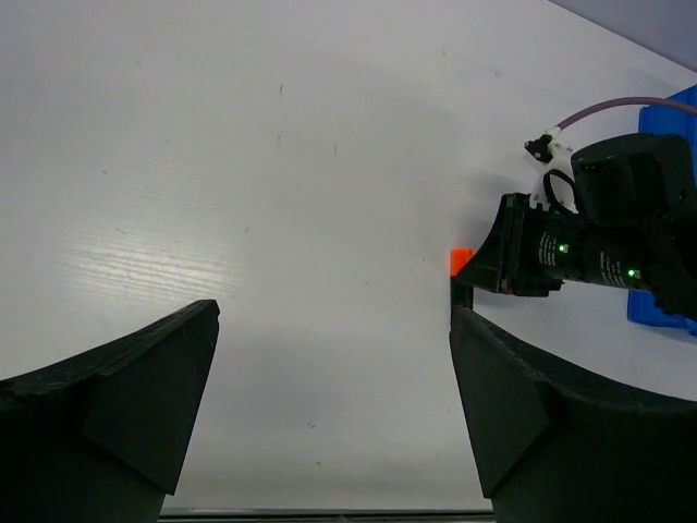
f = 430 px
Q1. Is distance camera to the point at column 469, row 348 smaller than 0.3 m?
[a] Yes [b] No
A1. [a] Yes

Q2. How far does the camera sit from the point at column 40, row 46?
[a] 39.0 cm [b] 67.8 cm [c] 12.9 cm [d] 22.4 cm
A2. [a] 39.0 cm

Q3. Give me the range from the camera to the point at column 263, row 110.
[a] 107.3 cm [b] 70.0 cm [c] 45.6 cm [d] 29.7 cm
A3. [c] 45.6 cm

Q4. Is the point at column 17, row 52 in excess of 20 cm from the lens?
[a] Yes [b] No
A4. [a] Yes

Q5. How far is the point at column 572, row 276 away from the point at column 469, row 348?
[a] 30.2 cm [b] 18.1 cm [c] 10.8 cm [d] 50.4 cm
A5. [a] 30.2 cm

